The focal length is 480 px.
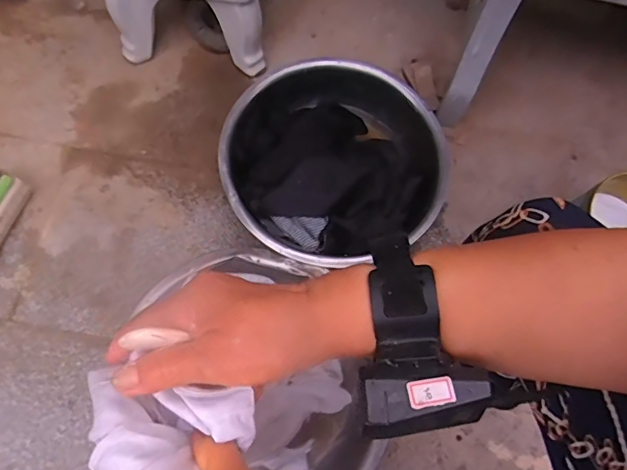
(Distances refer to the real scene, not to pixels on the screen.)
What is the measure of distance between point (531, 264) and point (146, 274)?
627 mm

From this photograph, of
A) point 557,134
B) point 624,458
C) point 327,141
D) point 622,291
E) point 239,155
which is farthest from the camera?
point 557,134

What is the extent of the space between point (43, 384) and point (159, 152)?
40.4 cm

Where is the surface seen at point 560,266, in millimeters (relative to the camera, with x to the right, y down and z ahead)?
(128, 16, 246)

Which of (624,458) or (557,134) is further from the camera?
(557,134)

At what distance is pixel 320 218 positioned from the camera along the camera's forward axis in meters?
0.679

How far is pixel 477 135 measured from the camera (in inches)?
33.30

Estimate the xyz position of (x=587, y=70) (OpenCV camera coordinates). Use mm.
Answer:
(548, -330, 954)

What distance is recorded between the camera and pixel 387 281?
0.259 meters

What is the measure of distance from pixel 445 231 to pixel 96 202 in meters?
0.582

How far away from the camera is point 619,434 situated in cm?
29.8

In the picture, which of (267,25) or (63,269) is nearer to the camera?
(63,269)

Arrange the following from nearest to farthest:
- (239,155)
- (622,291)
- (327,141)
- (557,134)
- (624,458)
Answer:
(622,291), (624,458), (327,141), (239,155), (557,134)

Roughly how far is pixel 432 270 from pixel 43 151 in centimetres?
77.2

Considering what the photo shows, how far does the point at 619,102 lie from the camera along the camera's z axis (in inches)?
33.53

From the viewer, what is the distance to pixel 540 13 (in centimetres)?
95.9

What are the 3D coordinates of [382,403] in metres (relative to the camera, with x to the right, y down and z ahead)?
(0.035, 0.086, 0.243)

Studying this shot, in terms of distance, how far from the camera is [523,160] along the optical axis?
839mm

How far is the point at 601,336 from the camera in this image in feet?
0.784

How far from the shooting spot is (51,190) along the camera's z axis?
31.09 inches

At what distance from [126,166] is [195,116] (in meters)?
0.149

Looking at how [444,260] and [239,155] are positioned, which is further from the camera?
[239,155]

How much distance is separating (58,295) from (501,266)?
70.0cm
